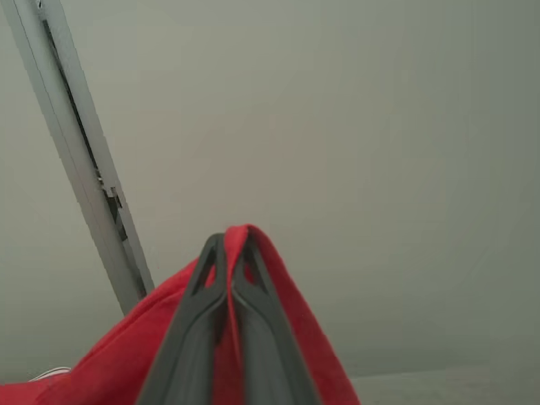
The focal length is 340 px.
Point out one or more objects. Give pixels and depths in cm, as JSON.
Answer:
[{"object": "pale wall", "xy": [404, 111], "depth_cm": 41.4}]

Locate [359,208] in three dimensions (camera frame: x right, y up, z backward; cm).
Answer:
(11.5, -0.8, -45.8)

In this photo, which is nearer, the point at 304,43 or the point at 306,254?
the point at 304,43

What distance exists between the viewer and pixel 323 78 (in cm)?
40.9

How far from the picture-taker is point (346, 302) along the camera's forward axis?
0.508 meters

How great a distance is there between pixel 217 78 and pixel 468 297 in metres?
0.438

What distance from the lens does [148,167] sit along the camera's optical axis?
468mm

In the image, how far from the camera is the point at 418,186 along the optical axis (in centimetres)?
44.1

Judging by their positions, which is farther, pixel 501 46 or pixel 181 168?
pixel 181 168

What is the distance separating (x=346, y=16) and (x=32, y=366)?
79.8 centimetres

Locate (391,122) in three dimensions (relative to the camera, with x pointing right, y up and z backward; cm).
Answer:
(14.0, 9.2, -41.9)

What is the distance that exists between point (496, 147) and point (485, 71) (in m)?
0.087

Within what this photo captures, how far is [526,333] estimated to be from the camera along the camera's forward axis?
1.620 ft

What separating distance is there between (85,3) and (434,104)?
0.434 m

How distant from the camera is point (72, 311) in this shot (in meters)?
0.555

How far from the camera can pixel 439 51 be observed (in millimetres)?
389

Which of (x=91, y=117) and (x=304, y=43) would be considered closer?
(x=304, y=43)

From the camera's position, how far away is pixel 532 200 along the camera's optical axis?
1.424 ft
